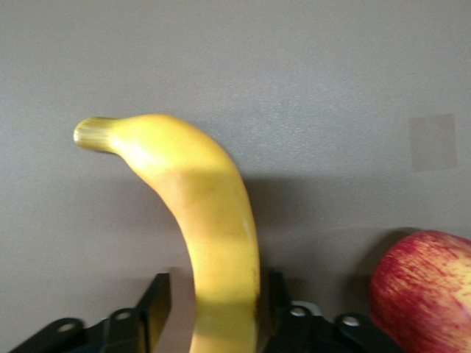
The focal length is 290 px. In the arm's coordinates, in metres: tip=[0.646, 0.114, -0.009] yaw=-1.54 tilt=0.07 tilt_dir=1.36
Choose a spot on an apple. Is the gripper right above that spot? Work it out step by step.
Apple: at (421, 279)
Going straight down, the gripper lands at: (219, 287)
Error right in the picture ≈ 0.090 m
Error up in the picture ≈ 0.023 m
Picture right, in the arm's axes = (cos(yaw), sin(yaw)) = (cos(-1.54), sin(-1.54)) = (0.031, -1.000)
Picture up, in the arm's axes = (-sin(yaw), cos(yaw)) = (1.000, 0.031)
Move = error right * picture right + error up * picture up = 0.090 * (0.031, -1.000) + 0.023 * (1.000, 0.031) = (0.026, -0.089) m
Target = tip + move = (0.646, 0.114) + (0.026, -0.089) = (0.672, 0.025) m
Length of the move = sqrt(0.026^2 + (-0.089)^2) = 0.093 m
Lined up (within 0.02 m)? 0.093 >= 0.02, so no
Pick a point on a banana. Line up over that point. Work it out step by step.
Banana: at (182, 163)
Going straight down, the gripper lands at: (219, 287)
Error right in the picture ≈ -0.011 m
Error up in the picture ≈ 0.072 m
Picture right, in the arm's axes = (cos(yaw), sin(yaw)) = (cos(-1.54), sin(-1.54)) = (0.031, -1.000)
Picture up, in the arm's axes = (-sin(yaw), cos(yaw)) = (1.000, 0.031)
Move = error right * picture right + error up * picture up = -0.011 * (0.031, -1.000) + 0.072 * (1.000, 0.031) = (0.072, 0.013) m
Target = tip + move = (0.646, 0.114) + (0.072, 0.013) = (0.718, 0.127) m
Length of the move = sqrt(0.072^2 + 0.013^2) = 0.073 m
Lined up already (within 0.02 m)? 0.073 >= 0.02, so no
